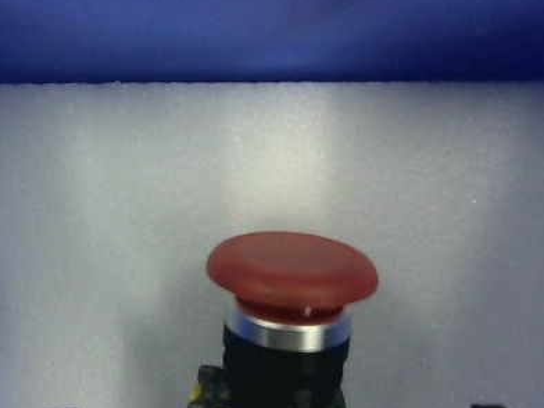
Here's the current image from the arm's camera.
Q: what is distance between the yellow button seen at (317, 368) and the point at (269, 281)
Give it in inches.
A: Yellow button not visible.
